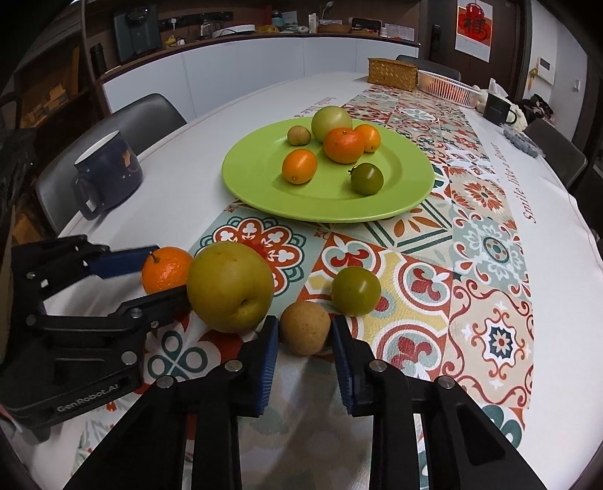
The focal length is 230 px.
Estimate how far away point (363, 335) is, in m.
0.129
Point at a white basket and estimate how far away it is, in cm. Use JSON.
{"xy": [445, 88], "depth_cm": 50.6}
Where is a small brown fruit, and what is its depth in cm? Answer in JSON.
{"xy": [305, 328], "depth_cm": 11.1}
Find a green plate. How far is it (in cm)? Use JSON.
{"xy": [256, 176], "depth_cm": 21.3}
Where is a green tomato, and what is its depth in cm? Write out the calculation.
Location: (356, 290)
Edge pixels: (331, 288), (381, 295)
Size in the image = sqrt((381 - 331)**2 + (295 - 288)**2) = 50 px
Real size ~ 2.9 cm
Depth = focal length * real size / size in the image = 230 * 2.9 / 50 = 13.3 cm
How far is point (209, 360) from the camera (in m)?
0.122
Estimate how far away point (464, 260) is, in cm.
15.7
